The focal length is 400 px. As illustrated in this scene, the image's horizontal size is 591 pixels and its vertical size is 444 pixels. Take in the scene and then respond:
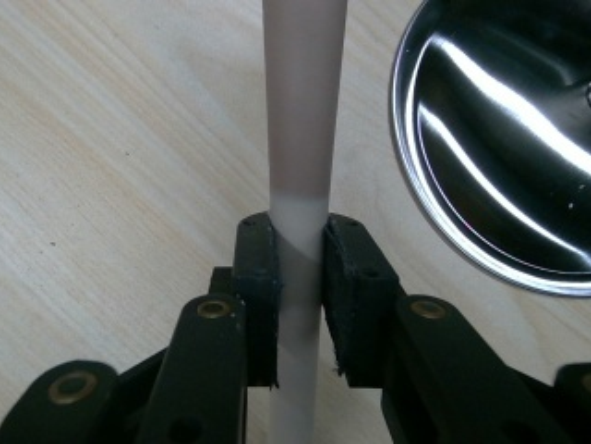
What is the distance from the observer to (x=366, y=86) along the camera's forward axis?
0.164 metres

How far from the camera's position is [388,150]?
0.533ft

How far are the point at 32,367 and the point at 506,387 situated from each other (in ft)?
0.495

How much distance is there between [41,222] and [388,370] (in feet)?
0.433

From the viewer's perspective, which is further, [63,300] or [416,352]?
[63,300]

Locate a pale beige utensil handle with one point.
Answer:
(305, 111)

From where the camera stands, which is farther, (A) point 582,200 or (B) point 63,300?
(A) point 582,200

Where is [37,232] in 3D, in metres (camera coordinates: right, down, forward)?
(-0.096, 0.004, 0.141)

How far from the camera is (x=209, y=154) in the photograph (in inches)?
6.00

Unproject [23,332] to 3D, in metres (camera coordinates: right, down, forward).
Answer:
(-0.099, 0.040, 0.137)

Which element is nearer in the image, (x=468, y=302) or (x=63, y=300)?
(x=63, y=300)

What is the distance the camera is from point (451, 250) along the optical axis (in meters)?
0.163

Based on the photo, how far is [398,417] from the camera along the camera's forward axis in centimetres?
7.2

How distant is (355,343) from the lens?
79 mm

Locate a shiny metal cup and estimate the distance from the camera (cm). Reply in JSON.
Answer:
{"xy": [506, 167], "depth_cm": 16.1}

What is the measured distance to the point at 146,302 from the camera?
145 millimetres

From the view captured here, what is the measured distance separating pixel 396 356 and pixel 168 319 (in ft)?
0.318

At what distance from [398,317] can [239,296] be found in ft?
0.095

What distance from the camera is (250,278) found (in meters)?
0.074
